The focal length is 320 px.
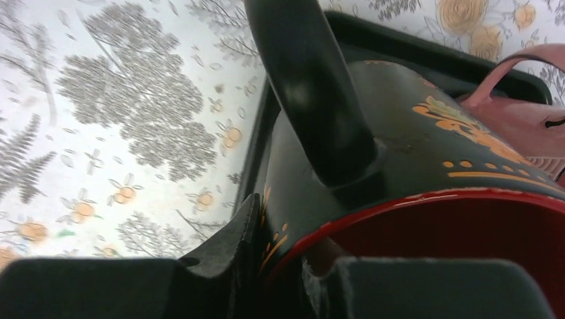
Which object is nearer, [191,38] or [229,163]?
[191,38]

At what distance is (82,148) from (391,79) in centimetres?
21.6

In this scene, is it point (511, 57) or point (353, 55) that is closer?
point (511, 57)

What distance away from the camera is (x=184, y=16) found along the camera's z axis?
21.5cm

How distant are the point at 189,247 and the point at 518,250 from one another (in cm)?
23.2

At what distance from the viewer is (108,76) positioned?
0.716ft

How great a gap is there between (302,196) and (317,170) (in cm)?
1.1

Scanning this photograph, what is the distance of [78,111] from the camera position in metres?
0.222

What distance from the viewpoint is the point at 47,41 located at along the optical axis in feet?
0.669

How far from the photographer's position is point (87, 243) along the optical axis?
10.11 inches

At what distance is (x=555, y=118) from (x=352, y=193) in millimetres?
173

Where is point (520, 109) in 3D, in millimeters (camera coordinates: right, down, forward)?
(154, -33, 211)

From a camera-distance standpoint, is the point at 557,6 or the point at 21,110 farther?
the point at 557,6

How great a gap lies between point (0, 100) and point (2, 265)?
13.6 centimetres

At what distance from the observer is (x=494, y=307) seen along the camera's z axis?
3.1 centimetres

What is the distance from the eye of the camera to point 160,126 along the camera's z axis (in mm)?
236

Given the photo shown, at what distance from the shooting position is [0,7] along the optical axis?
19.3 centimetres

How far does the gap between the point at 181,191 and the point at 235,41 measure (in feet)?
0.407

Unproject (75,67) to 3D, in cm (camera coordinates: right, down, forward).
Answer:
(-14.0, -6.2, 21.2)

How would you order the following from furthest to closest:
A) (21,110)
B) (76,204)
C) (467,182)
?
(76,204) > (21,110) > (467,182)

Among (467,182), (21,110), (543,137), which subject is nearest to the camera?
(467,182)

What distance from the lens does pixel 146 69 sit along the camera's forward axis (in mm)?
221

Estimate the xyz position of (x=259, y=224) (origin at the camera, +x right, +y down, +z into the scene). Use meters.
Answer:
(-0.008, 0.022, 0.107)
